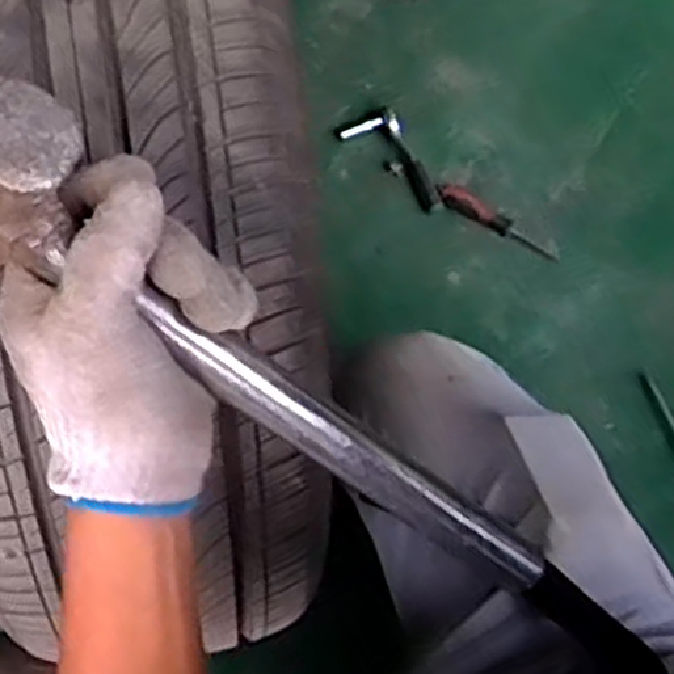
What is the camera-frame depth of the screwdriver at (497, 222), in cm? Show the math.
Opposite edges: (439, 192), (557, 255)
Actual span across the line of sight ≈ 14.9 cm
Span in the image = √((557 − 439)² + (255 − 192)²) = 134 px
Focal length ≈ 980 px
Distance from the camera = focal length × actual span / span in the image = 980 × 14.9 / 134 = 109.0 cm
